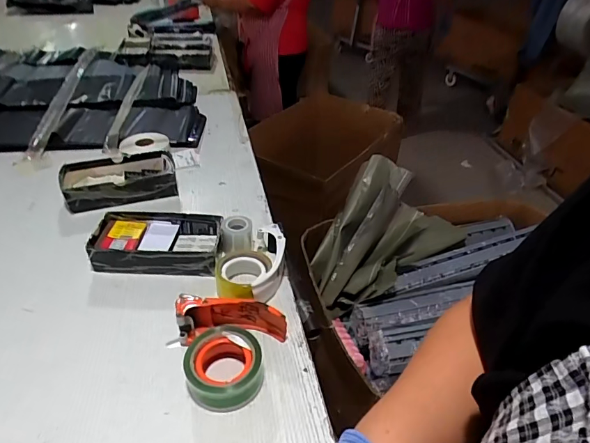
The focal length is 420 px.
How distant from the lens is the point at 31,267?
717 mm

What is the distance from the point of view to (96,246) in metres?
0.694

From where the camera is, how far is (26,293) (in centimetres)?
66.4

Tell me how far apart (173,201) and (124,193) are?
0.095 meters

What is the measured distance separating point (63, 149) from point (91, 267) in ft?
1.486

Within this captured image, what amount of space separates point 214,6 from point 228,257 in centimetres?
165.2

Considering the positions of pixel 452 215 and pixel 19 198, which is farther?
pixel 452 215

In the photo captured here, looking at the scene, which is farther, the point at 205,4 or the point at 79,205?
the point at 205,4

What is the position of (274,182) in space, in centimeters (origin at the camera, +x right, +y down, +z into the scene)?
(-6.6, -12.2, 132.5)

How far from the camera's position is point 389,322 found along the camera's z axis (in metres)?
0.956

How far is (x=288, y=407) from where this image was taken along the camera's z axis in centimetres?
52.6

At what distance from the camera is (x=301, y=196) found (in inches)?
53.71

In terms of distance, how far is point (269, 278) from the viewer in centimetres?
64.6

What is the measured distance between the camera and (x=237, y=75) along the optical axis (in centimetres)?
215.9

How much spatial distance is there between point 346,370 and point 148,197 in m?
0.540

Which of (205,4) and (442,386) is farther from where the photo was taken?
(205,4)

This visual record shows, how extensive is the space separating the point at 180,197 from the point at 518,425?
0.779 metres

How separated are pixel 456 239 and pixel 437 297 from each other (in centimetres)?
29.0

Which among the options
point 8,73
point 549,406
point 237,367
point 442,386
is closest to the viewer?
point 549,406

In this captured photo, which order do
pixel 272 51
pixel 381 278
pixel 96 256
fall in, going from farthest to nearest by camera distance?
1. pixel 272 51
2. pixel 381 278
3. pixel 96 256

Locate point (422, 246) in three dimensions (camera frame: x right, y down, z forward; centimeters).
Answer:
(35.7, 7.2, 116.8)

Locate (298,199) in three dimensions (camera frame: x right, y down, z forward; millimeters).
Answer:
(12, -71, 1373)

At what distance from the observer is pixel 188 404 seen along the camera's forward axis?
52.7 cm
